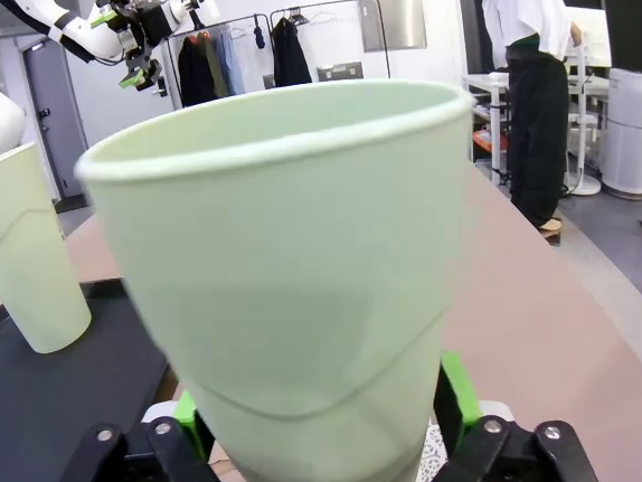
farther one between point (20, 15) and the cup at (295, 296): point (20, 15)
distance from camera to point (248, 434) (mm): 85
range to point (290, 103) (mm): 114
